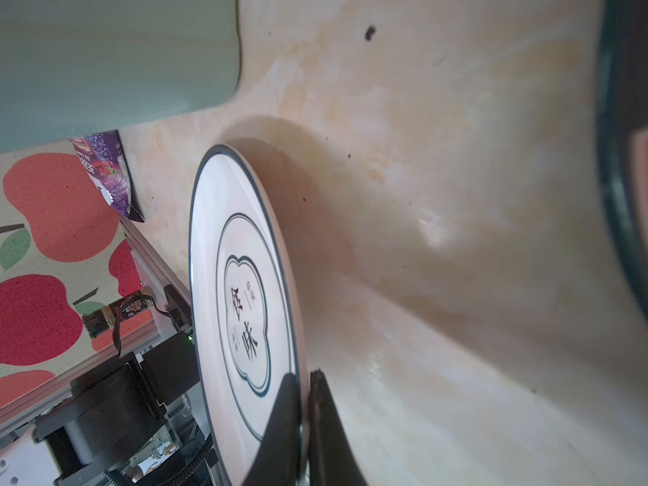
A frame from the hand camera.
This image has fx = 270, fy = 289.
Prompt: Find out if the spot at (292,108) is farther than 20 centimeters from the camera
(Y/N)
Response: N.

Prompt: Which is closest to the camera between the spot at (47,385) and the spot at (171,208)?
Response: The spot at (171,208).

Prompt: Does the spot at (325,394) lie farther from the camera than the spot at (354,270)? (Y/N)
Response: N.

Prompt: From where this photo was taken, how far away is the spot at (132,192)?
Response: 34.3 centimeters.

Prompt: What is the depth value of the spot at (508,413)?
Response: 9.5 centimeters.

